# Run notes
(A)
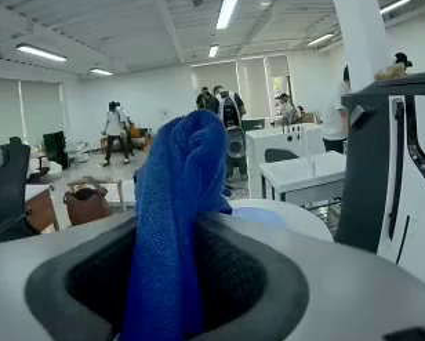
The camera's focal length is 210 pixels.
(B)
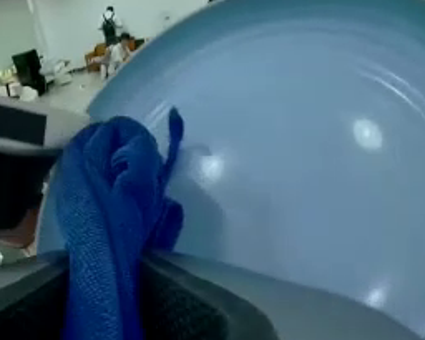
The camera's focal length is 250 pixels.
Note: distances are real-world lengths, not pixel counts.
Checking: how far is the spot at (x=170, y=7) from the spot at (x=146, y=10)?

0.50 m

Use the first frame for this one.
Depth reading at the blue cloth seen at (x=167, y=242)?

0.09 m

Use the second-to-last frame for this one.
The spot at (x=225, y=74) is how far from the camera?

4.93 m

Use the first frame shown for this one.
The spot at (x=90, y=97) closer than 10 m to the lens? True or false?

true

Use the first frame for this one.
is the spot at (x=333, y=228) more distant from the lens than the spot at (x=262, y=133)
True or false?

false

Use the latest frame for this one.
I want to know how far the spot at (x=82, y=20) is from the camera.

4.22 m

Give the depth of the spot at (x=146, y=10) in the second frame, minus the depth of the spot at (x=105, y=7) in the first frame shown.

2.54 m

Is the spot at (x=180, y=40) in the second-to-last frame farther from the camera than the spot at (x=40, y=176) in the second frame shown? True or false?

true

